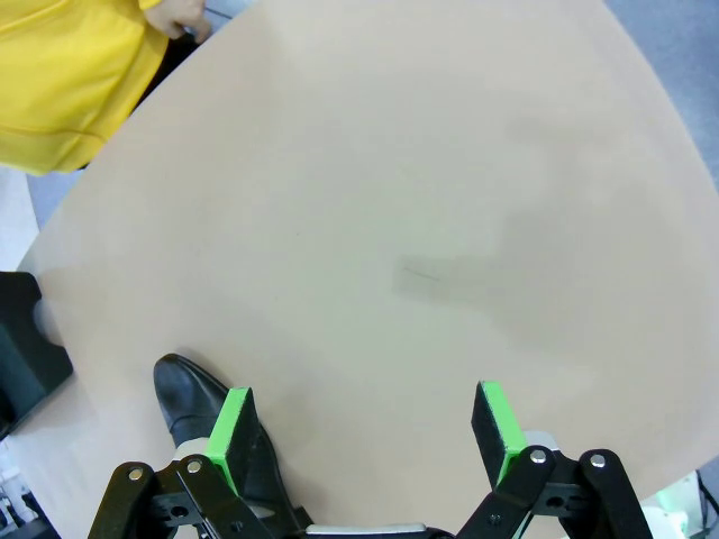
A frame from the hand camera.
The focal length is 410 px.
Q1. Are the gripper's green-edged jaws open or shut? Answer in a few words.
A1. Spread open

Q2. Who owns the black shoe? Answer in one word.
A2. Unknown

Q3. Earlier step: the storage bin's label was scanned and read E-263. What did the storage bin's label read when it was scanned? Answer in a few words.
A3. It read E-263

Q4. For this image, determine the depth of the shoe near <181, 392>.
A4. About 35.5 cm.

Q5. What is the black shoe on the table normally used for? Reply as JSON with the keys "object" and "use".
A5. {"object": "black shoe", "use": "worn on the foot"}

